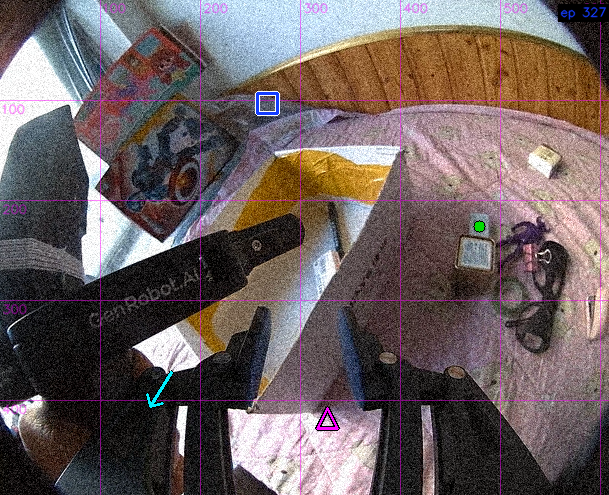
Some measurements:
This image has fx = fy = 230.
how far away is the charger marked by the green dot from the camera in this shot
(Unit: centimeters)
23.9cm.

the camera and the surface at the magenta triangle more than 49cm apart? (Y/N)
N.

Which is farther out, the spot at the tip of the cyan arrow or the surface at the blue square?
The surface at the blue square.

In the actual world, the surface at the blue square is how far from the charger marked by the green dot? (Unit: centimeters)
69.2cm.

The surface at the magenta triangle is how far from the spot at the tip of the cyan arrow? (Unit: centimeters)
23.2cm.

